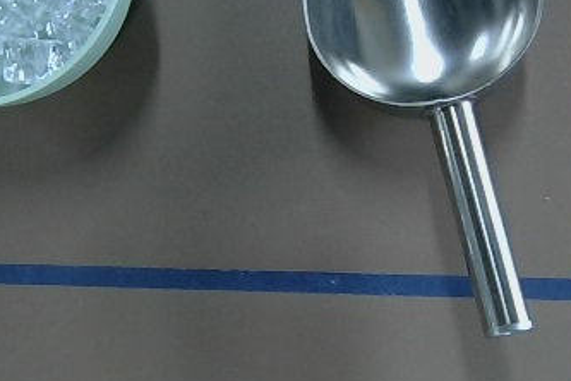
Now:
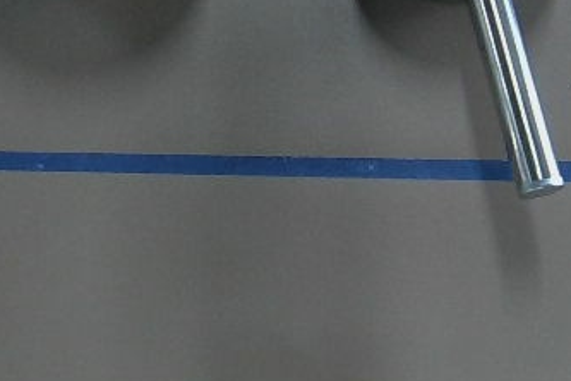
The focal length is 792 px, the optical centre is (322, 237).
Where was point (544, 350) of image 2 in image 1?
out of view
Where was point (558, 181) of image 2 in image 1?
[526, 324]
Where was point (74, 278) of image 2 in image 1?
out of view
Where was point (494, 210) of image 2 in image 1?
[463, 328]
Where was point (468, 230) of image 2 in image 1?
[436, 350]
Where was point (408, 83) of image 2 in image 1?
[372, 193]
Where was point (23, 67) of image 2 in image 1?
out of view
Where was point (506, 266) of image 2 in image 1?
out of view
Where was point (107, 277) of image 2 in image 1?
out of view
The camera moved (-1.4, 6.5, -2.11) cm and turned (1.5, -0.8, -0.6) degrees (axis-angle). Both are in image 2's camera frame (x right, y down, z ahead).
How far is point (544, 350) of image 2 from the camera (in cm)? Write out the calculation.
In image 1: out of view, so can't triangulate
Estimated depth ≈ 37.5 cm
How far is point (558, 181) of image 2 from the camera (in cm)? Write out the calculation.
In image 1: (526, 324)
Lens distortion: small
Corrected for the turn = (526, 324) rotated by (-1.5, 0.8, 0.6) degrees = (537, 348)
Disparity in y = 348 − 181 = 167 px
Pixels from centre = 348 − 237 = 111 px
Depth = (focal length × move down − pixels from centre × move ahead) ÷ disparity = (792 × 6.5 − 111 × (-2.11)) ÷ 167 = (5148 − (-234.21)) ÷ 167 = 5382.21 ÷ 167 = 32.2 cm
